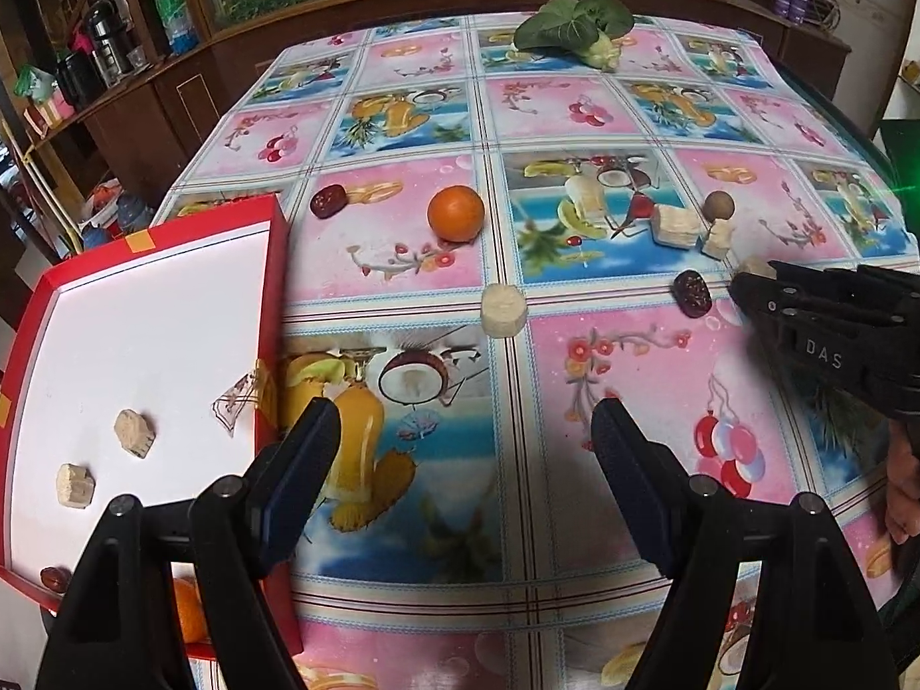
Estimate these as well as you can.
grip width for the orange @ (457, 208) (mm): 33
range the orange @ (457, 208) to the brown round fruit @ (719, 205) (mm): 175
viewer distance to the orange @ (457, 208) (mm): 228
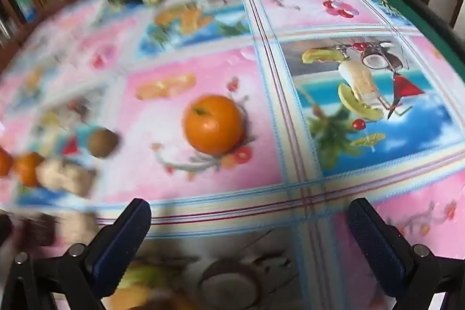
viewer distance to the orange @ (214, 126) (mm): 133
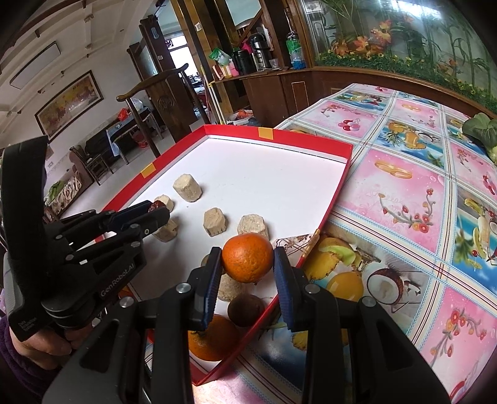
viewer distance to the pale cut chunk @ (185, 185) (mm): 205
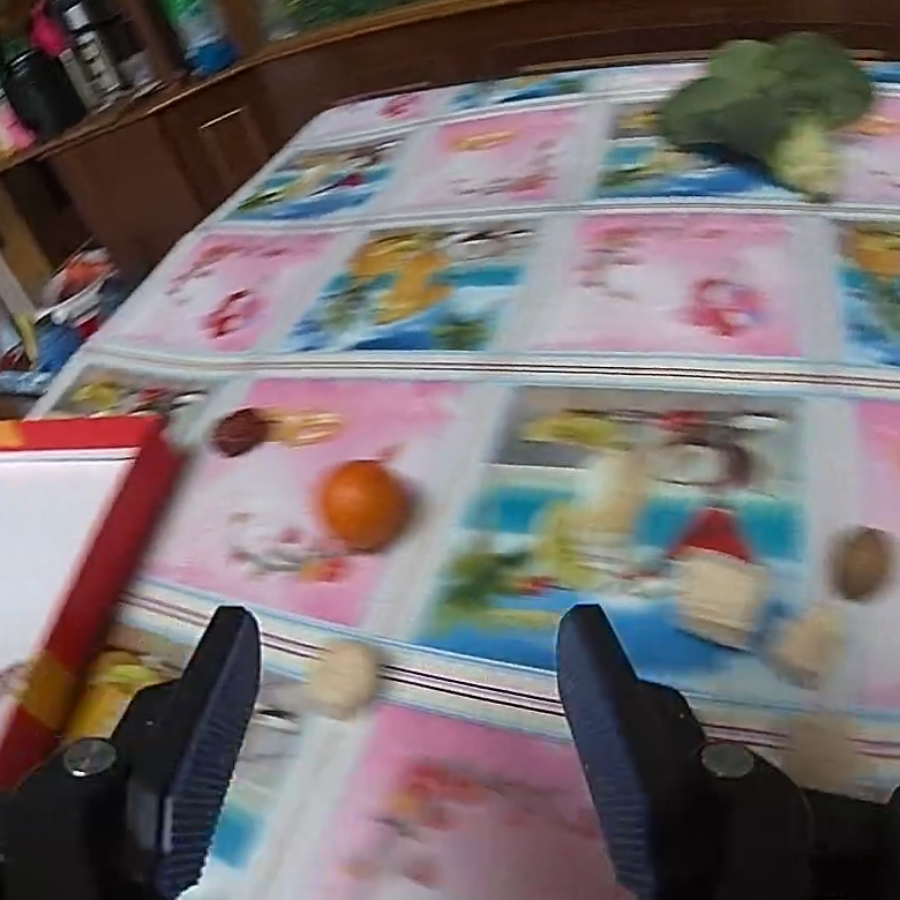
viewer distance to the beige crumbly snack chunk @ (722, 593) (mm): 187
